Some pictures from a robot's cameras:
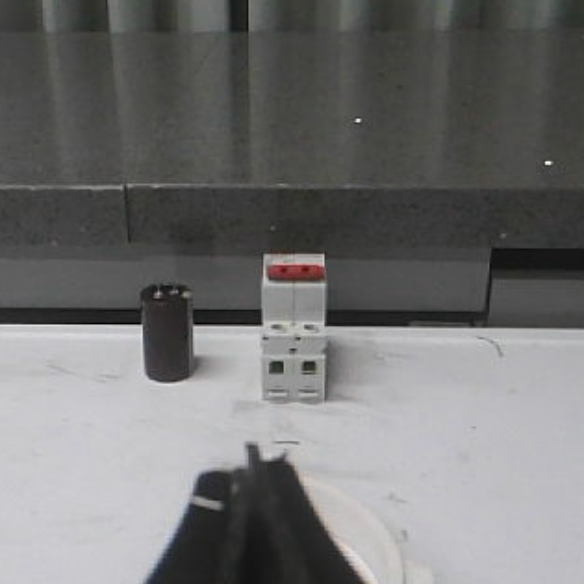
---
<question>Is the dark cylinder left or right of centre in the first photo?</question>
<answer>left</answer>
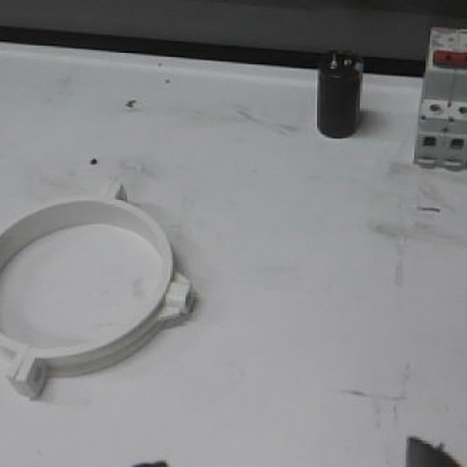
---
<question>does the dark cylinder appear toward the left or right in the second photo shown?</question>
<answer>right</answer>
